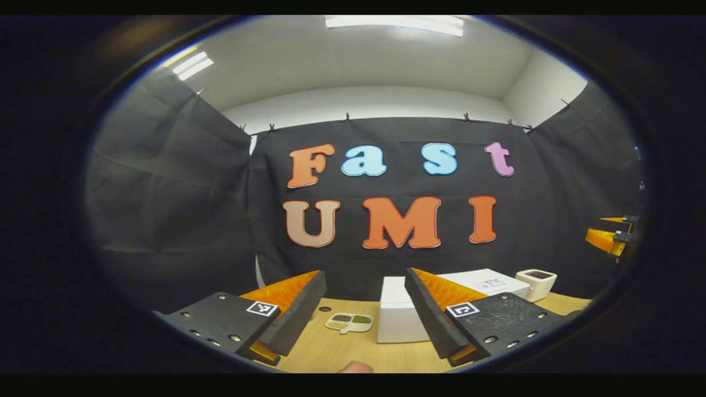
The spot at pixel (277, 156) is how far from the camera? Approximately 94.1cm.
Is the spot at pixel (255, 232) set back farther from the camera than the spot at pixel (404, 113)? (Y/N) N.
Judging by depth only, is the spot at pixel (308, 252) nearer to the viewer than the spot at pixel (486, 218)? (Y/N) N.
Camera distance of the spot at pixel (358, 194)? Approximately 86.1cm.
What's the range from the camera to the spot at pixel (476, 243)? Approximately 68.1cm.
Distance, the spot at pixel (476, 243) to the spot at pixel (255, 232)? Approximately 114.3cm.
